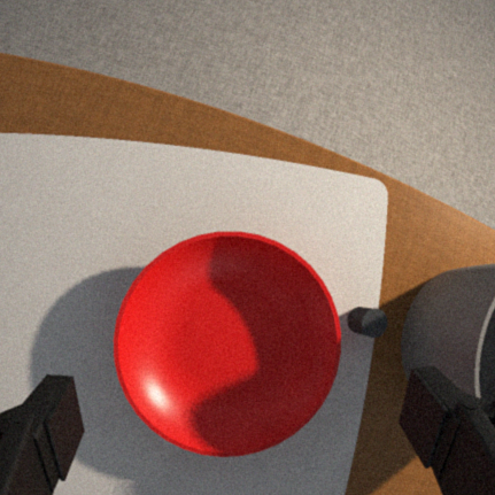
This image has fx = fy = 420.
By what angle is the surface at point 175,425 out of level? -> 48°
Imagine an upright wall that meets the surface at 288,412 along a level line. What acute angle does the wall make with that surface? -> 44°
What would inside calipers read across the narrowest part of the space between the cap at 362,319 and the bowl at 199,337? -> 1.6 cm
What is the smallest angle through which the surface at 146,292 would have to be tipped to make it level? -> 48°
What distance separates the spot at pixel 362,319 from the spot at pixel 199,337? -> 10.5 cm
